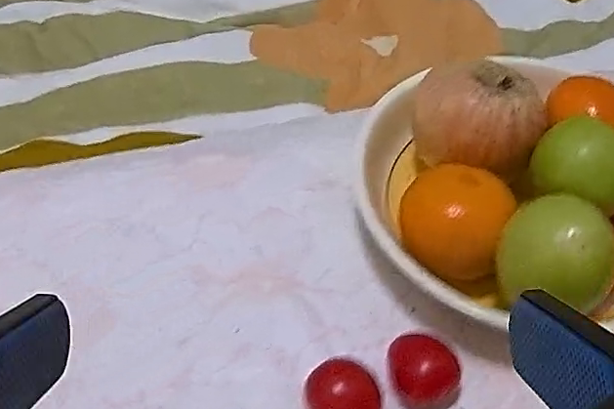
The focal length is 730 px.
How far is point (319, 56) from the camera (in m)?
0.779
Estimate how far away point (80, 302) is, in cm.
34.5
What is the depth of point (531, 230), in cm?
28.5
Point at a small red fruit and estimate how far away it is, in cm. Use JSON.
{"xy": [424, 368], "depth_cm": 29.0}
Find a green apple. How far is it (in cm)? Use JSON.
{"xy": [558, 244], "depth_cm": 27.5}
